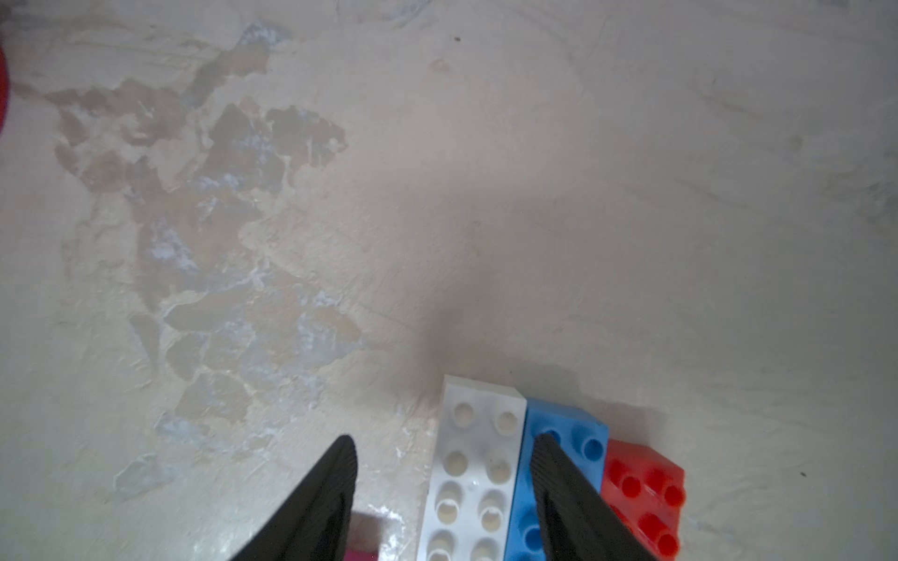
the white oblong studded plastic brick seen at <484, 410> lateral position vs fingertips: right 1.5 centimeters
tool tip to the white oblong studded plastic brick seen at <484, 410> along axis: 2.5 centimeters
